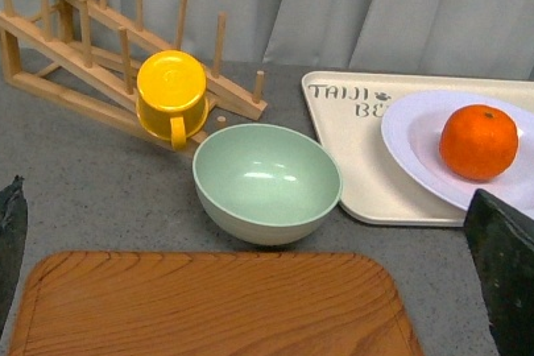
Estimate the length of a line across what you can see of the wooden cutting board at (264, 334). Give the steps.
Real size ~ 30.2 cm
Endpoints: (13, 334), (413, 334)
Size in the image = 413 - 13 = 400 px
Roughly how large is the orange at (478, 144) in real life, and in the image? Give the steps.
Real size ~ 7.9 cm
Endpoints: (478, 104), (478, 179)
Size in the image = 179 - 104 = 75 px
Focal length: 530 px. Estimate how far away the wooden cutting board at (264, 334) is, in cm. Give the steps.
Depth = focal length * real size / size in the image = 530 * 30.2 / 400 = 40.0 cm
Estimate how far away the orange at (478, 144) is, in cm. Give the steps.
Depth = focal length * real size / size in the image = 530 * 7.9 / 75 = 55.8 cm
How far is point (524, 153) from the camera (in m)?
0.62
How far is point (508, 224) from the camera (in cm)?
8.6
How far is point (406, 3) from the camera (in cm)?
70.0
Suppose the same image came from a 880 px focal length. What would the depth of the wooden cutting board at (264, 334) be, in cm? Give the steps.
Depth = focal length * real size / size in the image = 880 * 30.2 / 400 = 66.4 cm
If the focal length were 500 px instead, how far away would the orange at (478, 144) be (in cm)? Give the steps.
Depth = focal length * real size / size in the image = 500 * 7.9 / 75 = 52.7 cm
